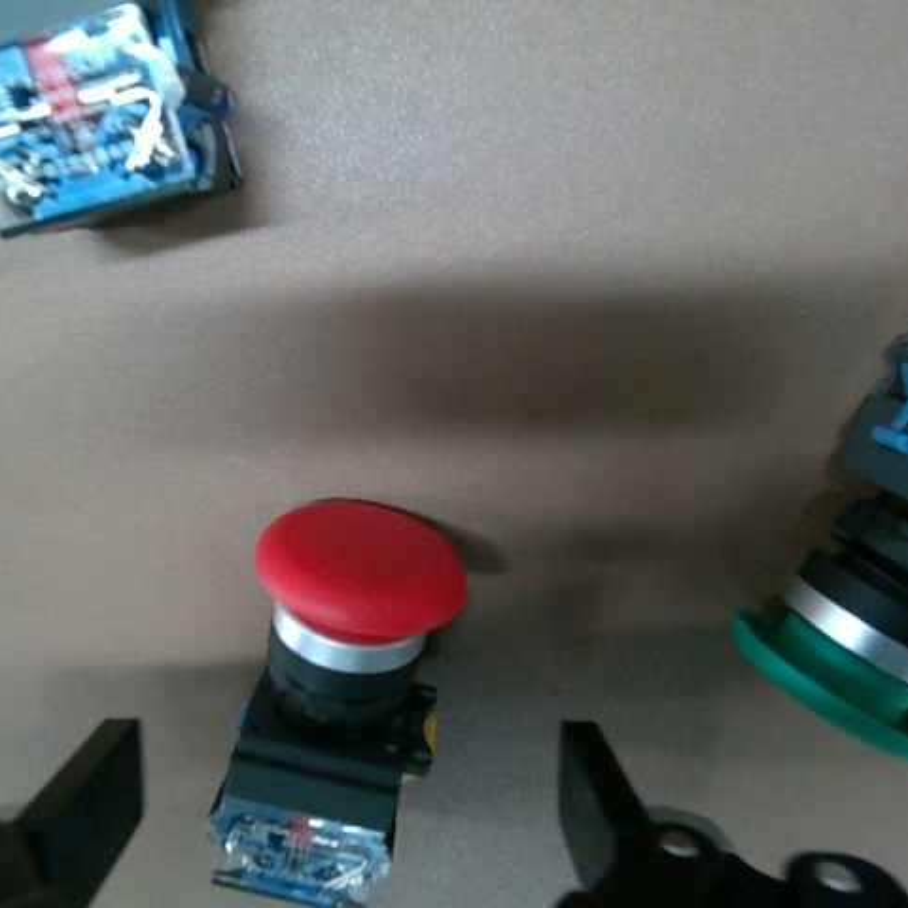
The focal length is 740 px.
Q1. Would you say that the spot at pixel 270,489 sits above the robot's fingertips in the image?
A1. Yes.

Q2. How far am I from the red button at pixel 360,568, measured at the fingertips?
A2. 50 mm, roughly.

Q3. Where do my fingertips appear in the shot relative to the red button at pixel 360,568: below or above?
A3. The fingertips appear below the red button at pixel 360,568 in the shot.

